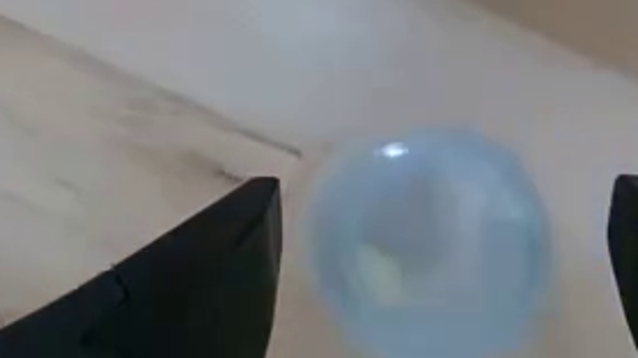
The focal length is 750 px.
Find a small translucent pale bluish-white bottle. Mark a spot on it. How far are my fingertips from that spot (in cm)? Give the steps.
Where the fingertips would meet: pixel (451, 208), depth ≈ 10.9 cm
Small translucent pale bluish-white bottle: pixel (430, 237), depth ≈ 15.8 cm
Forward = object depth - fingertip depth = 15.8 - 10.9 = 4.9 cm
Right of the fingertips ≈ 0.0 cm
Down from the fingertips ≈ 1.4 cm
Total distance = √(forward² + right² + down²) = √(4.9² + 0.0² + 1.4²) = 5.1 cm
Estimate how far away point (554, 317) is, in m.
0.159
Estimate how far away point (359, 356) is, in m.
0.153
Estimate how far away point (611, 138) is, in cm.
16.4
